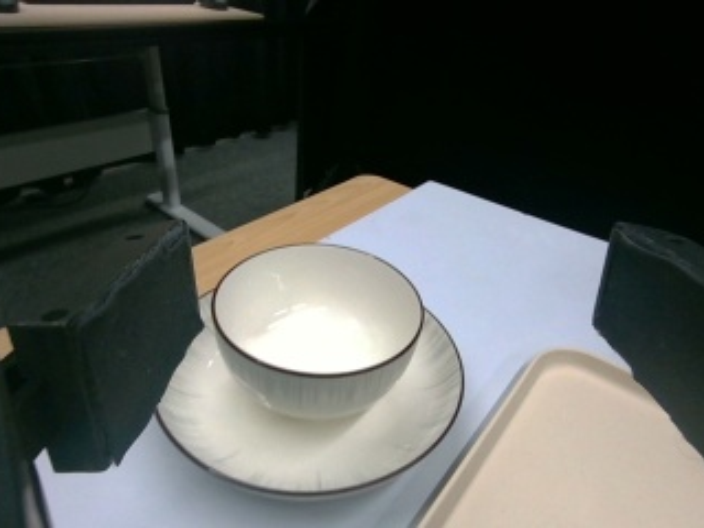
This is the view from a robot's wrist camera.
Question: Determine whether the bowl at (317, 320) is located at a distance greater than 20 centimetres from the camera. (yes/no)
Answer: yes

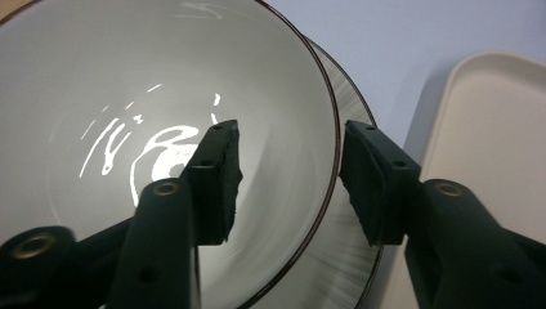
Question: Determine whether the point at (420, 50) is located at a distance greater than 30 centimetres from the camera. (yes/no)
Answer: no

